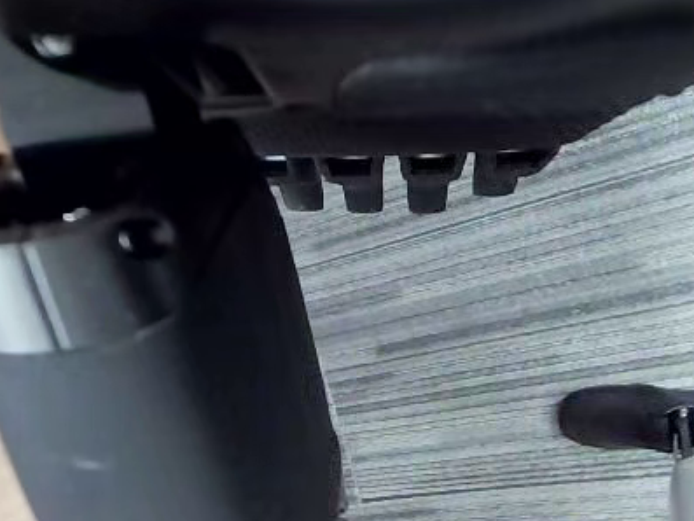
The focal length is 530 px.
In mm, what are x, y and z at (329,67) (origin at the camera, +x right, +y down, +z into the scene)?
(-2, -18, 51)

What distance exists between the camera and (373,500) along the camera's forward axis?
0.654 meters

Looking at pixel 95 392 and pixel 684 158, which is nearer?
pixel 95 392

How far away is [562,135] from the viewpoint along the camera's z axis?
0.079 m

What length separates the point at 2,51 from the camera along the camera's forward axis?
0.048 m

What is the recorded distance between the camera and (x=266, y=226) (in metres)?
0.066

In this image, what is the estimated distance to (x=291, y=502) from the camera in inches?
2.47

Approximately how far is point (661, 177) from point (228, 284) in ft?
1.766

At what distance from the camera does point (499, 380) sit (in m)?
0.582

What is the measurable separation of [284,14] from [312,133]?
24 mm

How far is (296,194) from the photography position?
120 millimetres

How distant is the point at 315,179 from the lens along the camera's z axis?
0.382ft

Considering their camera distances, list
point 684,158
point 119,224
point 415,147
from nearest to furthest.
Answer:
point 119,224
point 415,147
point 684,158

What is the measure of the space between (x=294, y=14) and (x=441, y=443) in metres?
0.629

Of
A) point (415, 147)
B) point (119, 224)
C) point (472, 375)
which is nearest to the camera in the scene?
point (119, 224)

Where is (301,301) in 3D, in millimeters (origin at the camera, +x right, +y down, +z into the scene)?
(-7, 6, 77)

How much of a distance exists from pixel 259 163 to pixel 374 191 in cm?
7.8

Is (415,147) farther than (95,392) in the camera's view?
Yes

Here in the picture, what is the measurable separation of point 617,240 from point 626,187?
5.1 centimetres

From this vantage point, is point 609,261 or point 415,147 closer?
point 415,147

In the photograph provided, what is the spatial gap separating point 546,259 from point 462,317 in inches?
4.33

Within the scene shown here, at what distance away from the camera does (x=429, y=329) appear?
0.603m

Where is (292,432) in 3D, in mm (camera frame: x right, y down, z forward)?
(-7, 21, 64)
